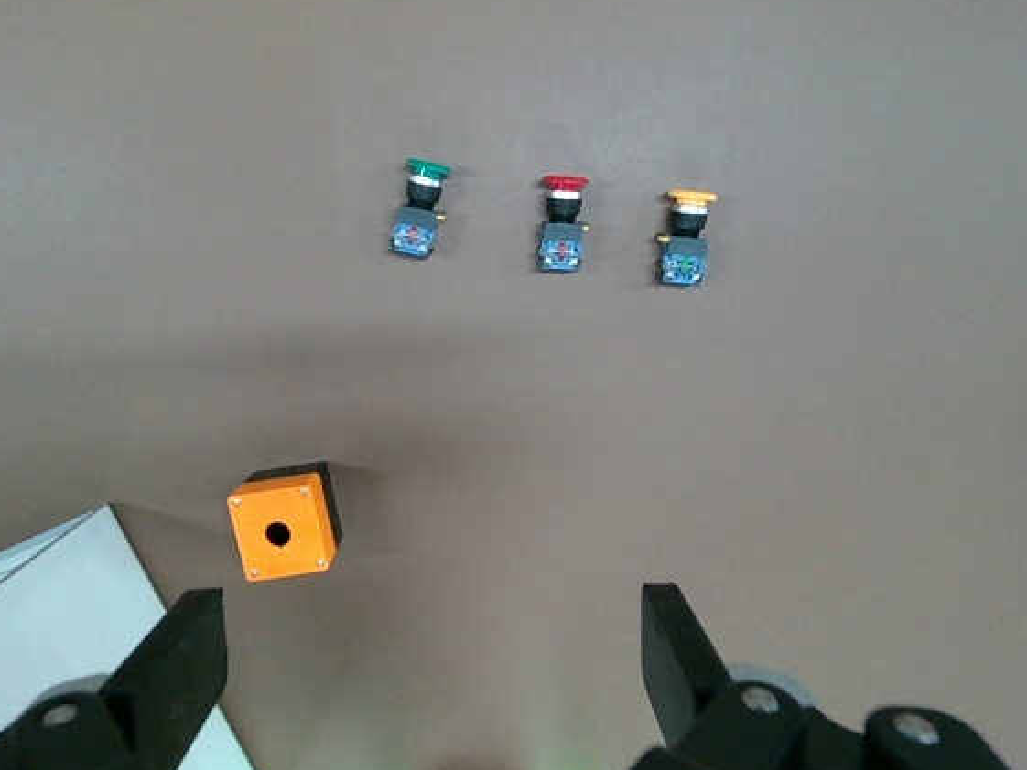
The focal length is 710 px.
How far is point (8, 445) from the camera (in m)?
0.65
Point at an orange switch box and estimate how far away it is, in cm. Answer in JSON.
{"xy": [286, 525], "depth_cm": 60.1}
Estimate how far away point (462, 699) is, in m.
0.69
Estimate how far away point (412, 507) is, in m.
0.66
